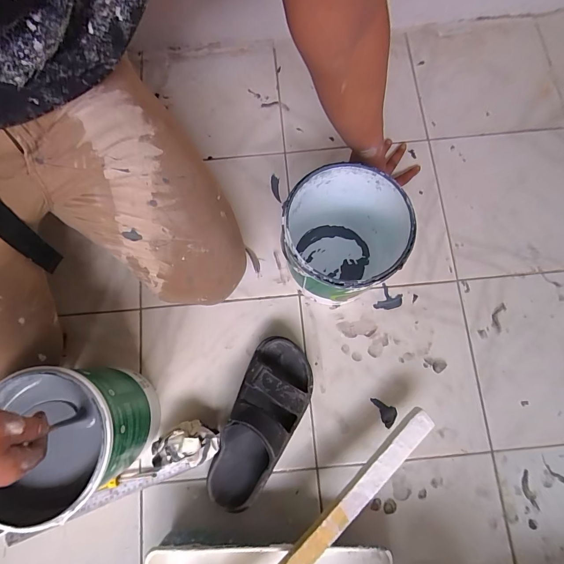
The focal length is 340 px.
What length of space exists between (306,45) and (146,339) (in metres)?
0.53

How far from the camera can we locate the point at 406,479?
57.4 cm

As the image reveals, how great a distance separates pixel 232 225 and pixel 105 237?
0.18m

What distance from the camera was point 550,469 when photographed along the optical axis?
0.57 meters

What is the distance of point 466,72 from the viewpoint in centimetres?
77.0

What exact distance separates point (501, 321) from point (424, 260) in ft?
0.59

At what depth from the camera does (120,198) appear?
44.2cm

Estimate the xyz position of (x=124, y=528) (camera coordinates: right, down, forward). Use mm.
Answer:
(-265, 414, 568)

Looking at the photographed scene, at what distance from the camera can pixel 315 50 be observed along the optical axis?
0.34 meters

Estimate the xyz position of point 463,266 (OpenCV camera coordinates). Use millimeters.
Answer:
(352, -29, 656)

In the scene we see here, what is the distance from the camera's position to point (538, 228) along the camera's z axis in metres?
0.65

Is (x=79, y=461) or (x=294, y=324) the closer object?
(x=79, y=461)

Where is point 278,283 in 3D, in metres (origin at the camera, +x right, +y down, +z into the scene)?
(-0.006, 0.004, 0.654)

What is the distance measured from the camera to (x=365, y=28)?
13.34 inches

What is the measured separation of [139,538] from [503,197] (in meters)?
0.93

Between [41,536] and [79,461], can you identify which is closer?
[79,461]

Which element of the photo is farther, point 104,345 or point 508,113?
point 508,113

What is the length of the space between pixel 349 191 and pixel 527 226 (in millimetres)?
377

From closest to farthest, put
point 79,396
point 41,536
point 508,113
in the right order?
point 79,396
point 41,536
point 508,113

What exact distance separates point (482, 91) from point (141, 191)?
76.5cm

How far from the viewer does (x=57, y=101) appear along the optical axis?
33.5 cm

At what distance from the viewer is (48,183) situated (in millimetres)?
416

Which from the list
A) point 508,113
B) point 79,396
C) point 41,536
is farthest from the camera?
point 508,113
